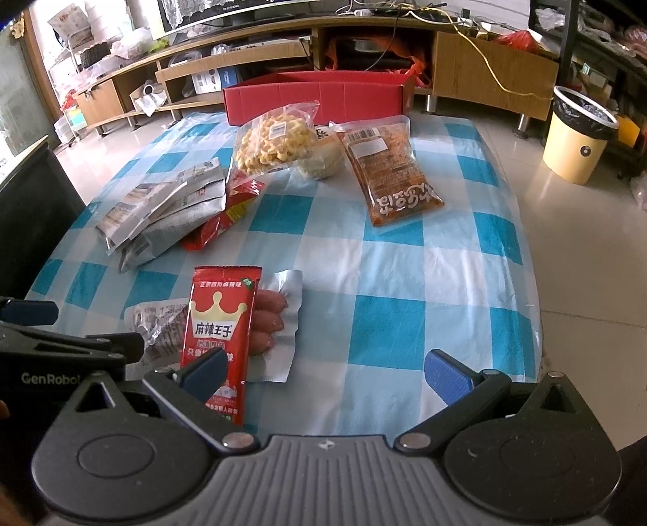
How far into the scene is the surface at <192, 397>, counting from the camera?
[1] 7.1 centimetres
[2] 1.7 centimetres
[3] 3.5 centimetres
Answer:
[1]
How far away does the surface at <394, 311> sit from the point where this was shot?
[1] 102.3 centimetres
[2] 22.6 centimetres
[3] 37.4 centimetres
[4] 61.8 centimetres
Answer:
[2]
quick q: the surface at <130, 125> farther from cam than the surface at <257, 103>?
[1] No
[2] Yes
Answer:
[2]
